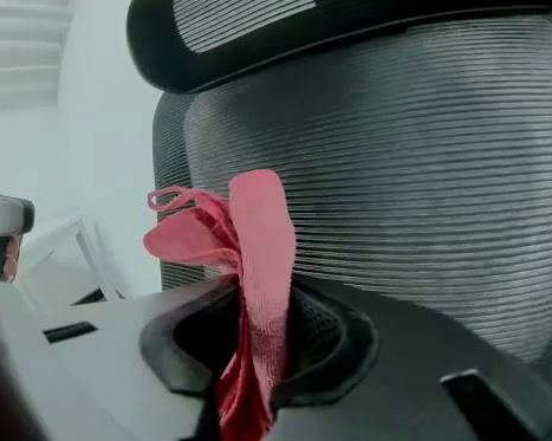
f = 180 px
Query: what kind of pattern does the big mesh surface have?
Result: fine horizontal ridges
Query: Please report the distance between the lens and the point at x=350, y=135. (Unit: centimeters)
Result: 9.9 cm
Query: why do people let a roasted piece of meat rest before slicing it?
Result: resting helps the meat hold on to its juices when it's cut.
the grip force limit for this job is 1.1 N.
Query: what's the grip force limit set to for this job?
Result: the grip force limit is 1.1 N.
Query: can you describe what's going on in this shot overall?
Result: a gripper with dark jaws is in the foreground, with a reddish-pink piece of fabric at its tips. behind it is a dark mesh chair back, and there's a pale wall off to the left.
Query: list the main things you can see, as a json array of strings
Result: ["reddish-pink cloth", "gripper", "mesh chair back", "pale wall"]
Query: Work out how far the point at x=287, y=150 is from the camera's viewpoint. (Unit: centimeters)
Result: 12.2 cm
